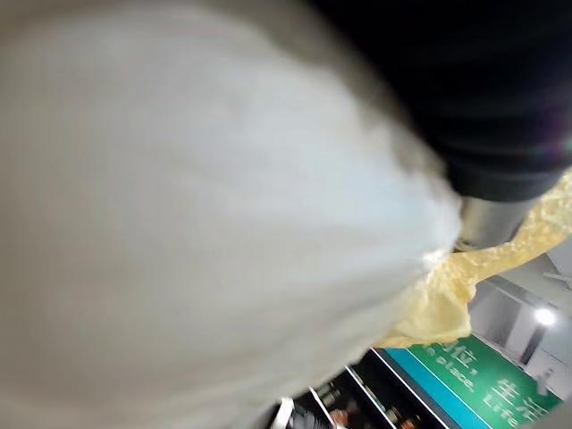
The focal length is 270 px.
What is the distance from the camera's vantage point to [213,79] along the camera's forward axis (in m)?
0.050

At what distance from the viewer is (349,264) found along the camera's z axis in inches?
2.58

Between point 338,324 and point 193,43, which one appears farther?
point 338,324

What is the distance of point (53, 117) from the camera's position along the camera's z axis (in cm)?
4.3

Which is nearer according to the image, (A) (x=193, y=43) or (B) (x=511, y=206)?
(A) (x=193, y=43)

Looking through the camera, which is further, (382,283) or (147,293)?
(382,283)

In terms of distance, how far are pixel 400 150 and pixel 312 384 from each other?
0.248 ft

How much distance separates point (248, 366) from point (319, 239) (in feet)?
0.121

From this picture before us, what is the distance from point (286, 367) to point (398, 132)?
0.069 metres

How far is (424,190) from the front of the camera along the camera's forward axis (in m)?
0.072

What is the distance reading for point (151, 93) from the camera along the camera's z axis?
4.7 cm

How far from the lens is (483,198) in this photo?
7.7 centimetres

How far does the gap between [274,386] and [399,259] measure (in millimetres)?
51

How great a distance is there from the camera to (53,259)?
44mm

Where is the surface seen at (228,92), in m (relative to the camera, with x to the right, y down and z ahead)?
(-0.012, -0.025, 0.051)

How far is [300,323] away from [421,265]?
0.038 m

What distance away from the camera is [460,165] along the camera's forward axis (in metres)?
0.071

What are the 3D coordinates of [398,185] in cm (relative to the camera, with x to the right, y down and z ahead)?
(2.6, -0.9, 6.8)

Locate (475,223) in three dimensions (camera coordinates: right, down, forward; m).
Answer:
(0.058, 0.000, 0.087)

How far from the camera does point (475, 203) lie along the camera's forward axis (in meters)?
0.080
